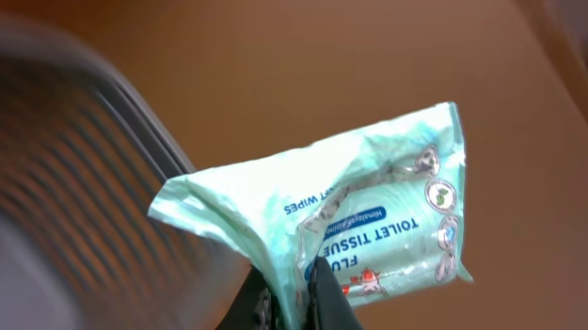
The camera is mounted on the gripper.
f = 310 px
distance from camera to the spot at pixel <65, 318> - 37.9 centimetres
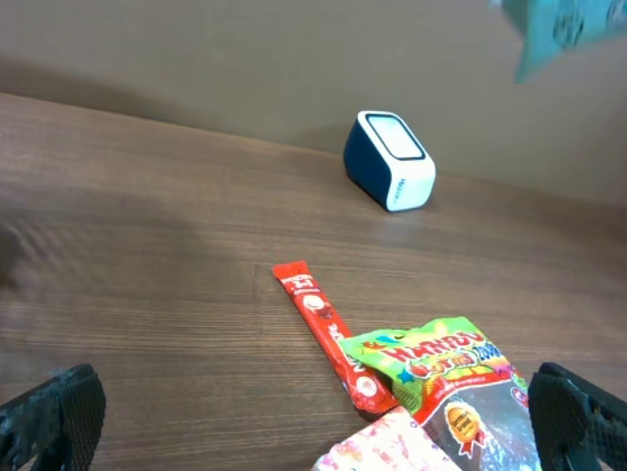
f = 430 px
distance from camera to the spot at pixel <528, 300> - 47.0 centimetres
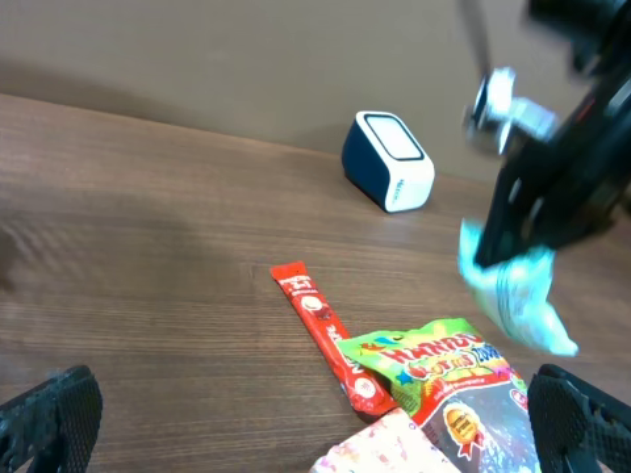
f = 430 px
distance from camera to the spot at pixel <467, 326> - 36.6 centimetres
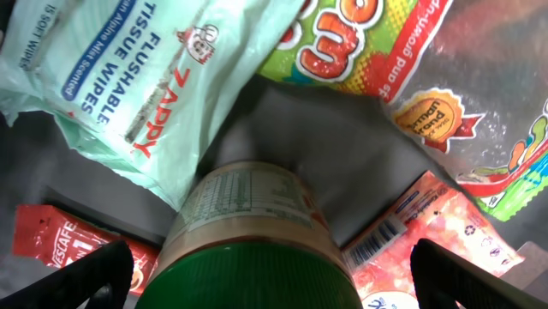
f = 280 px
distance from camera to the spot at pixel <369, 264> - 12.9 centimetres
